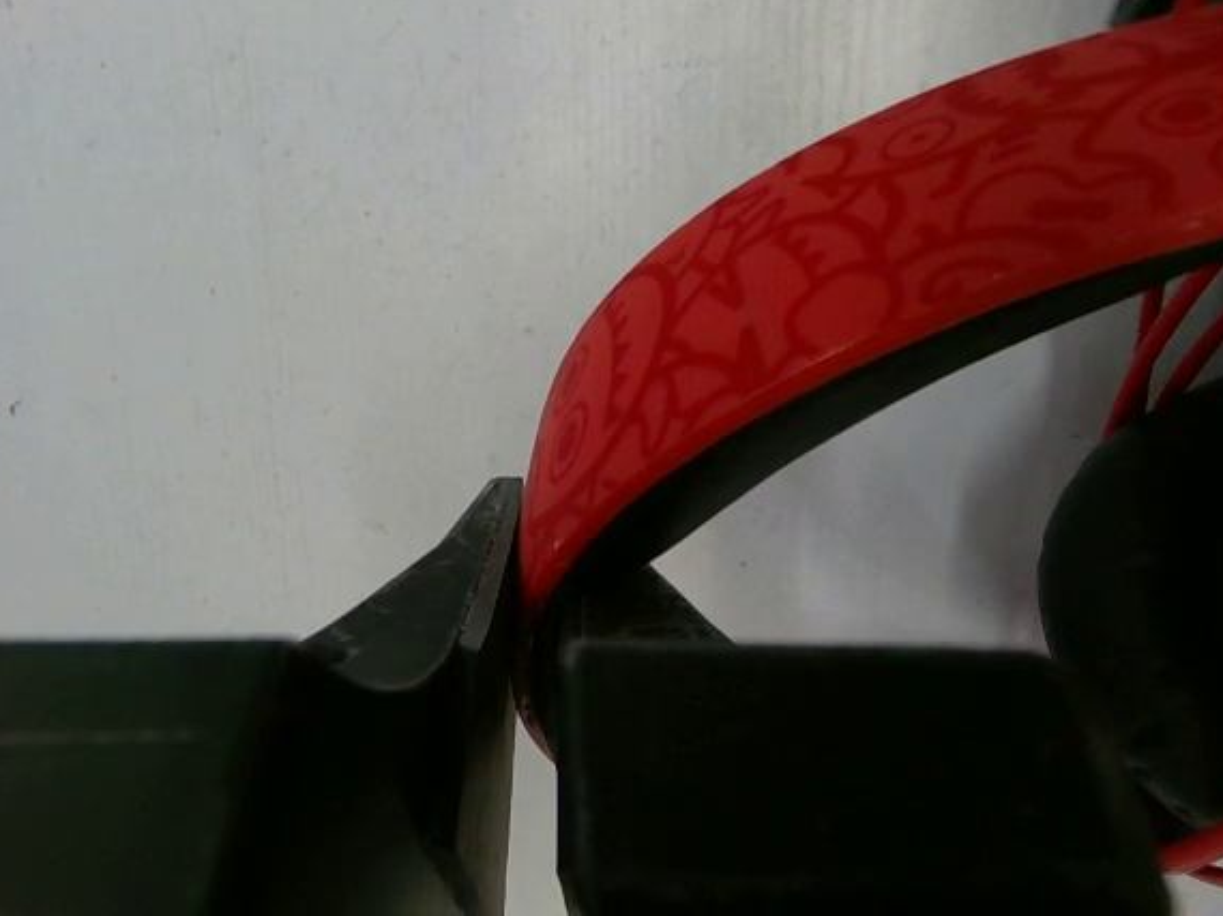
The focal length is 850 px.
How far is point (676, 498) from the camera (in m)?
0.096
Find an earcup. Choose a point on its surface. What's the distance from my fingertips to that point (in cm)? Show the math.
Where the fingertips would meet: pixel (552, 504), depth ≈ 14.9 cm
Earcup: pixel (1163, 550), depth ≈ 15.1 cm
Ahead = object depth − fingertip depth = 15.1 − 14.9 = 0.2 cm
Right of the fingertips ≈ 11.0 cm
Down from the fingertips ≈ 0.9 cm
Straight-line distance = √(ahead² + right² + down²) = √(0.2² + 11.0² + 0.9²) = 11.0 cm
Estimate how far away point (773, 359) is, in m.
0.079
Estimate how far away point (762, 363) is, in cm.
8.0
